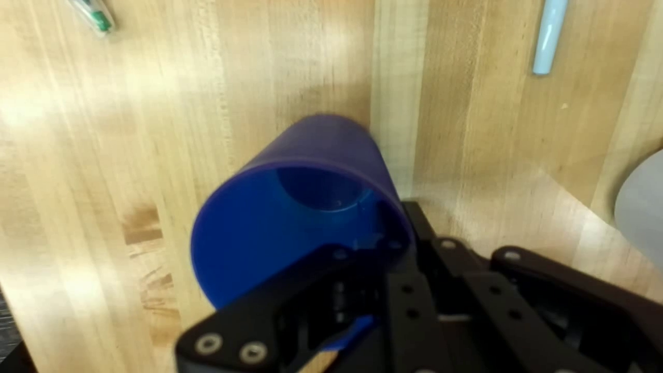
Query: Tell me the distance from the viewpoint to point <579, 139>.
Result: 210 millimeters
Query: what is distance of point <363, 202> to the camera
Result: 222 millimeters
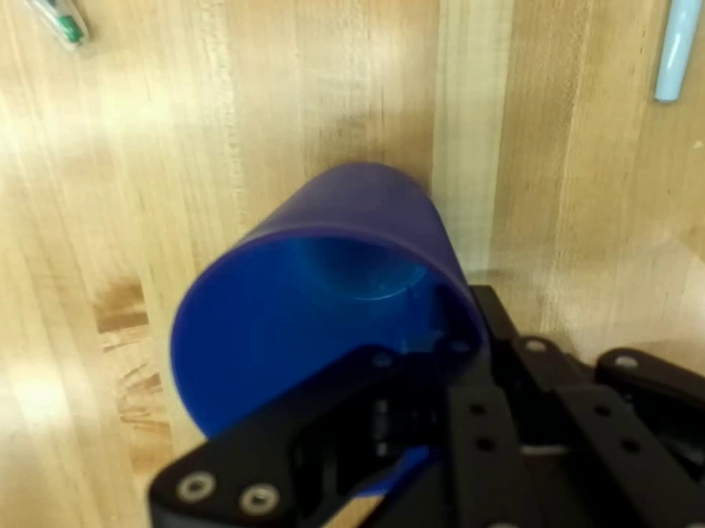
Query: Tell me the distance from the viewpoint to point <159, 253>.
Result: 249 millimeters
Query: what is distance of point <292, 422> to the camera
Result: 98 millimeters
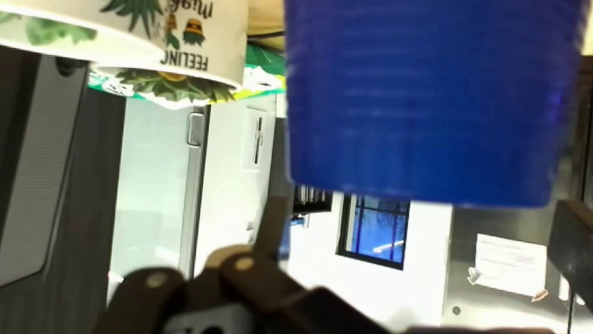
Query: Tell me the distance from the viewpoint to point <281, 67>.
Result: 417 millimeters
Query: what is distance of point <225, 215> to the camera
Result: 4855 millimeters
